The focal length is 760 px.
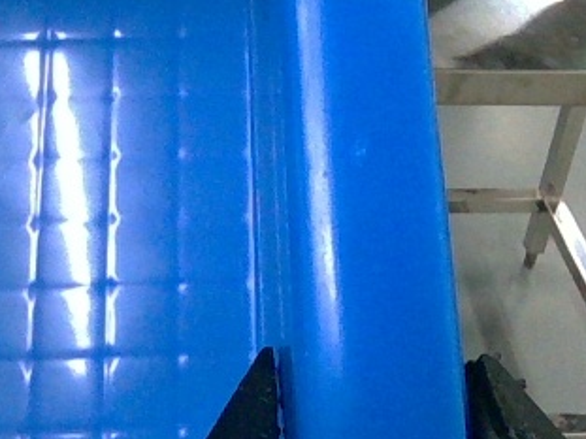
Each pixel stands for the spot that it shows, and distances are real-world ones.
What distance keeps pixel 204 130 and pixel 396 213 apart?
0.561 ft

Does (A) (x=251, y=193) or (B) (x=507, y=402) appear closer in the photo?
(B) (x=507, y=402)

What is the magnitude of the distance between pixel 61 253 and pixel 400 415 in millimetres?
174

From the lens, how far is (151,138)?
24.0cm

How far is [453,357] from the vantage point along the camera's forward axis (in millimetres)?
77

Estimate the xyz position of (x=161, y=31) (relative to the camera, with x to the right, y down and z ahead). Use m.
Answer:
(-0.044, -0.063, 0.250)

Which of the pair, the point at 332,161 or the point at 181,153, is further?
the point at 181,153

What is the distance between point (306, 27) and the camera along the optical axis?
0.085m

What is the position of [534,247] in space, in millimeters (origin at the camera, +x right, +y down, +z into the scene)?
(552, 64, 1724)

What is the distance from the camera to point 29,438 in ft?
0.712

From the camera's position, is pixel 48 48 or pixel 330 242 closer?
pixel 330 242

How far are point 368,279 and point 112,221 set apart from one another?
16.6 centimetres

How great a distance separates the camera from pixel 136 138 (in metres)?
0.239

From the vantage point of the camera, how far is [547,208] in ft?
5.378

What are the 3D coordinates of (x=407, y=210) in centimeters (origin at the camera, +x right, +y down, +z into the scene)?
(1.2, -0.1, 8.0)

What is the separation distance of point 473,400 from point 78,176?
0.175 metres

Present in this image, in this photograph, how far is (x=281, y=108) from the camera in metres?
0.088

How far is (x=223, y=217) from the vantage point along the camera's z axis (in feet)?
0.785

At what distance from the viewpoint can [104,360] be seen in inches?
8.82

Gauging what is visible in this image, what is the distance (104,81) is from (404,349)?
0.623ft
